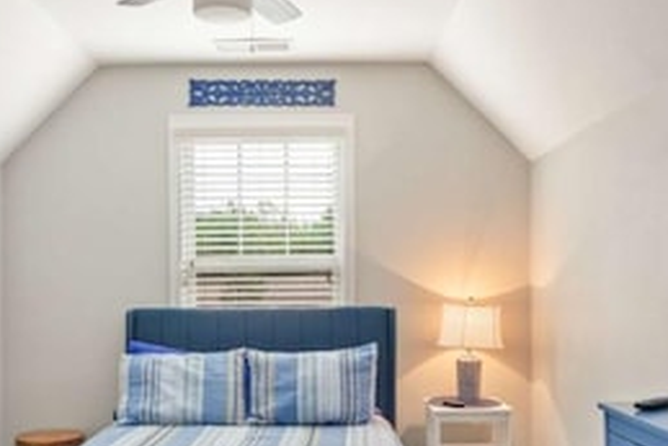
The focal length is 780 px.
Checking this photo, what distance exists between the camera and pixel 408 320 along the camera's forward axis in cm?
475

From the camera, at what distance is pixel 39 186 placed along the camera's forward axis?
4786 mm

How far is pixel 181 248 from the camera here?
4.77 m

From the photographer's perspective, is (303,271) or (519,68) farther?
(303,271)

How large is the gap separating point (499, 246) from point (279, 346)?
147cm

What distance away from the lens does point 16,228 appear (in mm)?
4768

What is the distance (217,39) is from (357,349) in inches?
71.4

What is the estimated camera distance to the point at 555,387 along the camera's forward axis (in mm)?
4226

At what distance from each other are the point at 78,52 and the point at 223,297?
1647 mm

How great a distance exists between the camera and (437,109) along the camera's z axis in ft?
15.9

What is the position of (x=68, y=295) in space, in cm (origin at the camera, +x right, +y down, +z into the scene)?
(-163, 45, 472)

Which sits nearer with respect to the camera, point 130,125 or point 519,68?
point 519,68

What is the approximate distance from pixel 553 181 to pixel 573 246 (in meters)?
0.50

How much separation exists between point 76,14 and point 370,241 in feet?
6.81

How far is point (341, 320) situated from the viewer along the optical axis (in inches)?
178

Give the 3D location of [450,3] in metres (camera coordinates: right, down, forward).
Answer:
(0.56, -1.06, 3.89)

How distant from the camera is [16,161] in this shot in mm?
4797

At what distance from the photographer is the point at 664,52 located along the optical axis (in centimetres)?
287

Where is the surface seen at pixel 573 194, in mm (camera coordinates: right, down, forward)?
(1228, -136, 4040)

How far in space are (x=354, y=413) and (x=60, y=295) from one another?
202 centimetres
